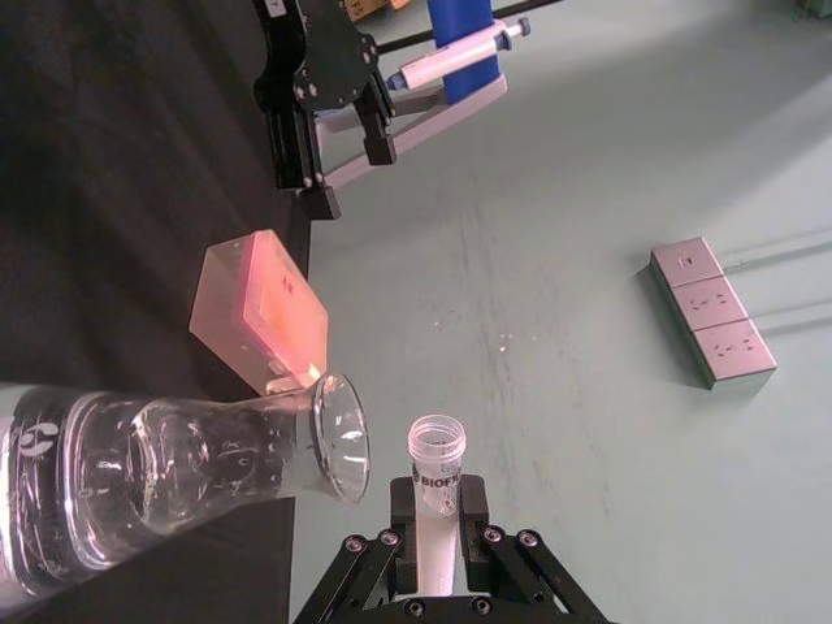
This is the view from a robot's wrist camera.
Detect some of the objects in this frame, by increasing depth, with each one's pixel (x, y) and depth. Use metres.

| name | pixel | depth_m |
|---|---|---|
| white cylindrical tube | [437, 443] | 0.134 |
| clear glass flask | [90, 482] | 0.160 |
| pink plastic box | [254, 308] | 0.346 |
| white cylindrical tube | [463, 52] | 0.526 |
| power outlet strip | [727, 346] | 0.745 |

